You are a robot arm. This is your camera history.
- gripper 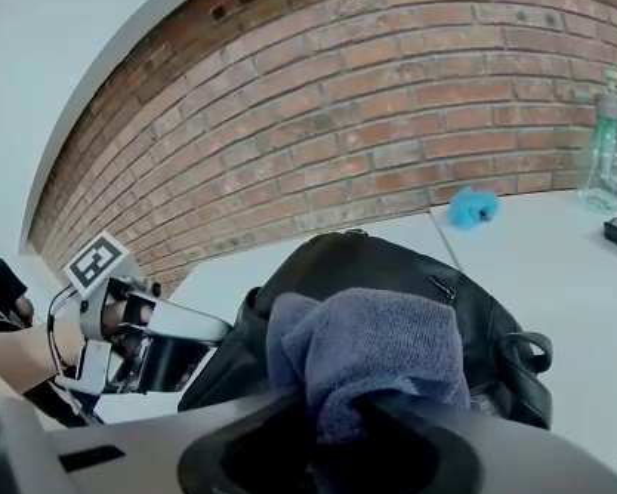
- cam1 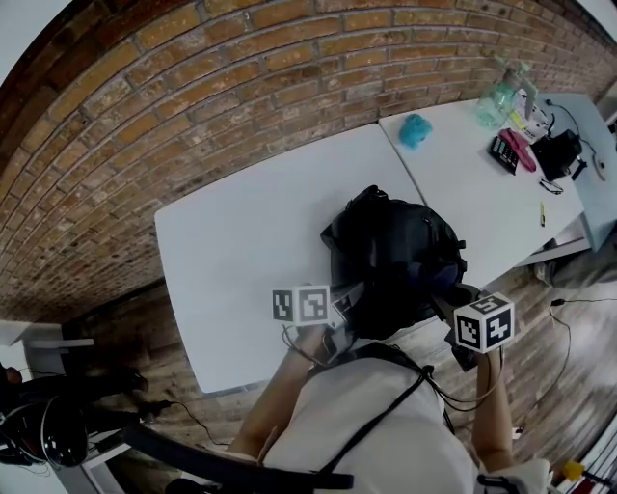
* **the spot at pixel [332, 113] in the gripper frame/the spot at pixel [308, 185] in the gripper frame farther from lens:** The spot at pixel [308, 185] in the gripper frame.
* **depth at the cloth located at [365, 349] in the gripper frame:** 81 mm.
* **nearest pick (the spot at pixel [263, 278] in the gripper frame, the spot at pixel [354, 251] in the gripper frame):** The spot at pixel [354, 251] in the gripper frame.
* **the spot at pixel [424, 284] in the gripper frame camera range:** 209 mm.
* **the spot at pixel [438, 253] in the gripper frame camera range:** 391 mm.
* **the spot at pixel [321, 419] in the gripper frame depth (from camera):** 76 mm.
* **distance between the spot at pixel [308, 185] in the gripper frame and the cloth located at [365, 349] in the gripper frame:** 543 mm.
